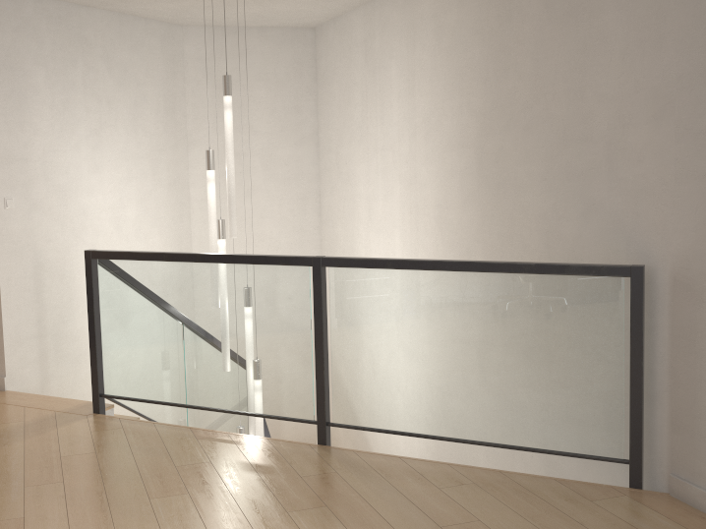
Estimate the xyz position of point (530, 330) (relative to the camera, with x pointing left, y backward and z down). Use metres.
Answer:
(-0.82, -4.13, 0.31)

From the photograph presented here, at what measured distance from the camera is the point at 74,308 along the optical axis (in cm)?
640

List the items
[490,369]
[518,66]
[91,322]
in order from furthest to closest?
[91,322] > [518,66] > [490,369]

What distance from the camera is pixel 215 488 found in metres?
4.05

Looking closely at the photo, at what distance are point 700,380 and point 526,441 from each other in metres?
0.87

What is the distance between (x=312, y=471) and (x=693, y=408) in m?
1.74

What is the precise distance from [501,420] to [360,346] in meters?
0.79

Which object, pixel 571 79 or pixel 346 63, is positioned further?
pixel 346 63

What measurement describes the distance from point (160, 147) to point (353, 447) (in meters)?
3.10

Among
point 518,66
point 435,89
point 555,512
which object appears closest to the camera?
point 555,512

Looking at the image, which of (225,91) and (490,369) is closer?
(490,369)

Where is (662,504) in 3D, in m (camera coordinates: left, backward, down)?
(-1.31, -3.82, 1.02)

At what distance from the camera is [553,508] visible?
149 inches

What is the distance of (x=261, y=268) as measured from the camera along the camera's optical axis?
4.68 metres

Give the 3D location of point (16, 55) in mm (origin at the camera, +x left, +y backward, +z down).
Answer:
(2295, -5792, -1424)

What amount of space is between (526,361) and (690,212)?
100 centimetres

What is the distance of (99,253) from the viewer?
5.10 m

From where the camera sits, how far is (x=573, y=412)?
161 inches

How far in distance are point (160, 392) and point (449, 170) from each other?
7.53ft

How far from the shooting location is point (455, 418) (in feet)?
14.2

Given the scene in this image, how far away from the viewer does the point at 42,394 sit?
6.14m

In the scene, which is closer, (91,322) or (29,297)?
(91,322)

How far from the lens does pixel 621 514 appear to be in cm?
372
